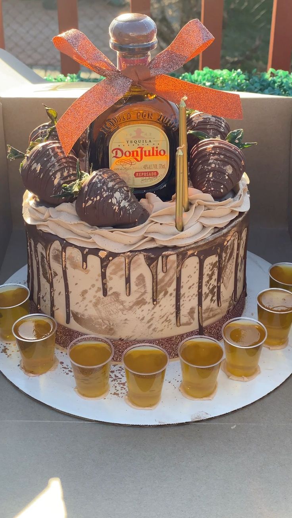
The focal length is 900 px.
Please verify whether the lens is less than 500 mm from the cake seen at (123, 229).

no

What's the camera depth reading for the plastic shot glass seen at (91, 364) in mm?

About 780 mm from the camera.

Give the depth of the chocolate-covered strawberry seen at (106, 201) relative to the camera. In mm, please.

Its depth is about 769 mm.

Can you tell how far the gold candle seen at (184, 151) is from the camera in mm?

The depth is 751 mm.

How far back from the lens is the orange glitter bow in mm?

Around 787 mm.

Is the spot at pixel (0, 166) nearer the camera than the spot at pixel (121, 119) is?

no

